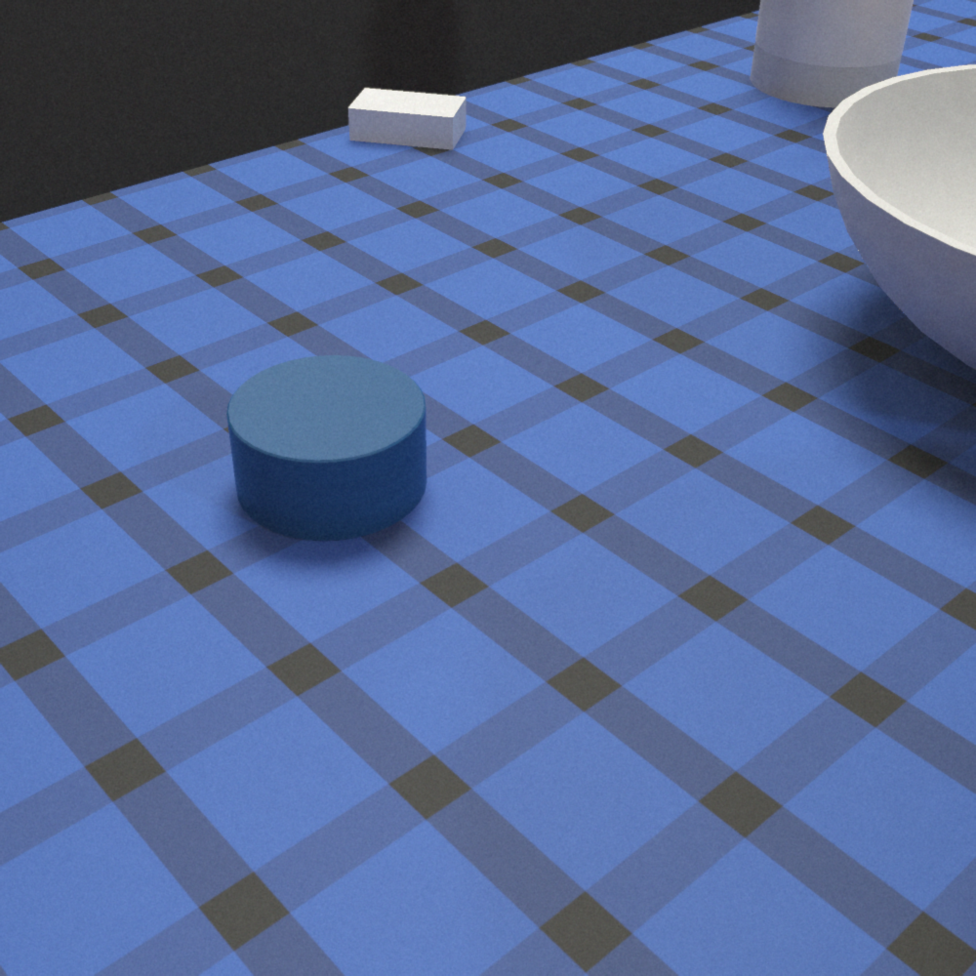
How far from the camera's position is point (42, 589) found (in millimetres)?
241

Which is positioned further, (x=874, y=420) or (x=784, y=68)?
(x=784, y=68)

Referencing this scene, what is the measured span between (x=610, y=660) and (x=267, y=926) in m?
0.08

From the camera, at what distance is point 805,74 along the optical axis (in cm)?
46.3

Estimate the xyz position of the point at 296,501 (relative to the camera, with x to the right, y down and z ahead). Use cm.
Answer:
(-3.8, 0.3, 24.8)

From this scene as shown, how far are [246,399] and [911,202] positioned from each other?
0.649 ft

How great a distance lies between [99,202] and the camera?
386 millimetres

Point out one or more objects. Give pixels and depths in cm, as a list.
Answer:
- cylinder (328, 447): 24.6 cm

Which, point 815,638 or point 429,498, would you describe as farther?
point 429,498

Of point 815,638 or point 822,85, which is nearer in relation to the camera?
point 815,638

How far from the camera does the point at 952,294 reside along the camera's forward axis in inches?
10.51

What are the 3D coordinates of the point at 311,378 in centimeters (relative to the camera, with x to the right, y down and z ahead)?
(-3.8, -2.3, 26.6)

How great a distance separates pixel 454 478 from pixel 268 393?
1.72 inches

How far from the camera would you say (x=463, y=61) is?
0.72 m

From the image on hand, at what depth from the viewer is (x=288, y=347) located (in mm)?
317

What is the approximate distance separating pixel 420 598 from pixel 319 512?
0.03 metres

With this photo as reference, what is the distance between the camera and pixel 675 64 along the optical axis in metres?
0.51

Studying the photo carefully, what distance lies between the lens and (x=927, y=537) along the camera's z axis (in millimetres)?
259
